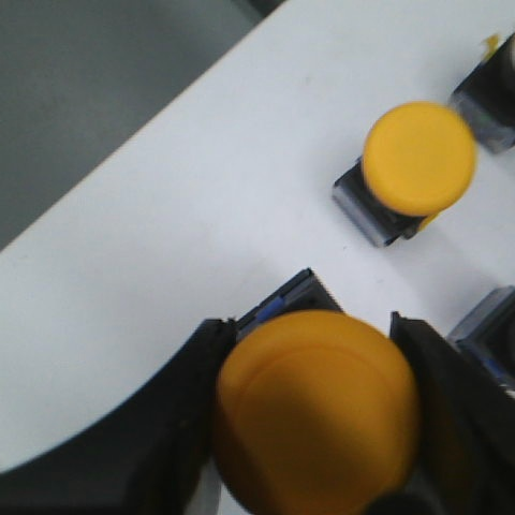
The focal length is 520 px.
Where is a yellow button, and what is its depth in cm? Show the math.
Position in the image: (420, 149)
Edge pixels: (405, 213), (433, 103)
Span in the image = sqrt((433 - 405)^2 + (213 - 103)^2) = 114 px
True span ≈ 3.7 cm
Distance = focal length * true span / span in the image = 520 * 3.7 / 114 = 16.9 cm
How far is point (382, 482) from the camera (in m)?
0.091
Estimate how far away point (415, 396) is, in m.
0.101
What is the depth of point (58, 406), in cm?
22.5
